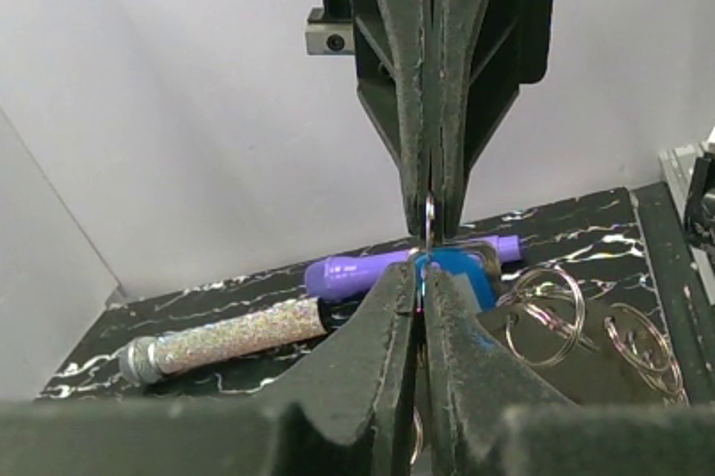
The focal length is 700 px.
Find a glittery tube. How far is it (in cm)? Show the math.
Position in the image: (150, 359)
Opposite edges: (120, 367), (319, 317)
Apparent size = √((319 − 120)² + (367 − 317)²) = 205 px
Actual size ≈ 22.1 cm
Depth = focal length × actual size ÷ apparent size = 700 × 22.1 ÷ 205 = 75.5 cm
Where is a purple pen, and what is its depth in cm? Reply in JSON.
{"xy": [337, 279], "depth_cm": 73.3}
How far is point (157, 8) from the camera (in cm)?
74.0
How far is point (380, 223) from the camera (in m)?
0.853
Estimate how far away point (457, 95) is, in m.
0.166
